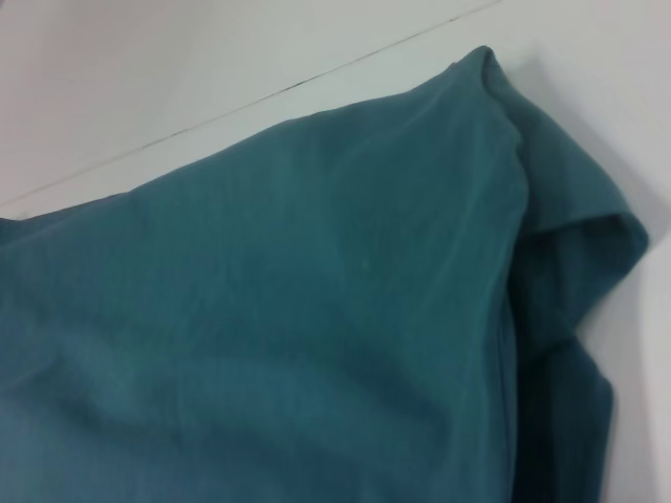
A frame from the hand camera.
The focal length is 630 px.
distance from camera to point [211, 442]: 30.2 cm
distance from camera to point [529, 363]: 24.2 cm
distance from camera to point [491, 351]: 23.7 cm
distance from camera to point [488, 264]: 25.6 cm
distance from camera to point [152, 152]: 50.1 cm
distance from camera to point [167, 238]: 40.6 cm
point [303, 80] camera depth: 43.5 cm
